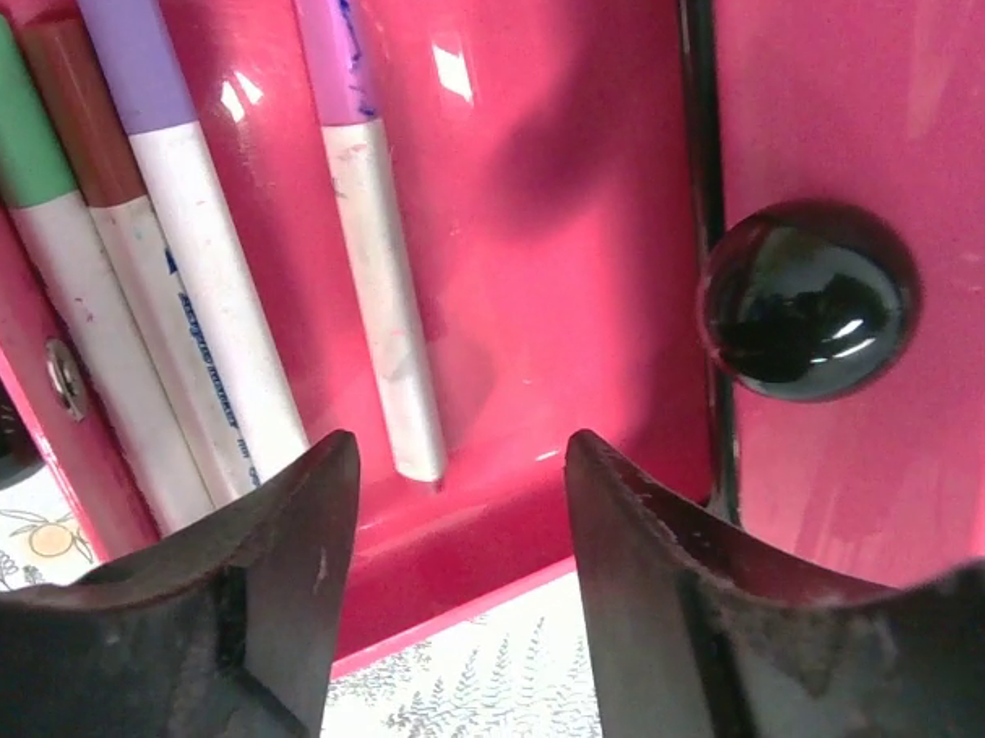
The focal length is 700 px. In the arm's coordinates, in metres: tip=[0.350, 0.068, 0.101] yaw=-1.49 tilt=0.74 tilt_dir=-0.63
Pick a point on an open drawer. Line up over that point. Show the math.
Open drawer: pixel (549, 252)
Where the gripper would land: (415, 408)
Offset right in the image ≈ 0.040 m
Offset up in the image ≈ 0.033 m
Image right, in the arm's axes = (cos(yaw), sin(yaw)) = (cos(-1.49), sin(-1.49)) = (0.081, -0.997)
Image up, in the arm's axes = (-sin(yaw), cos(yaw)) = (0.997, 0.081)
Move = offset right × image right + offset up × image up = 0.040 × (0.081, -0.997) + 0.033 × (0.997, 0.081) = (0.036, -0.037) m
Goal = tip + move = (0.350, 0.068) + (0.036, -0.037) = (0.386, 0.031) m
Length of the move = √(0.036² + (-0.037)²) = 0.052 m
Already lined up (within 0.02 m)? 0.052 ≥ 0.02, so no
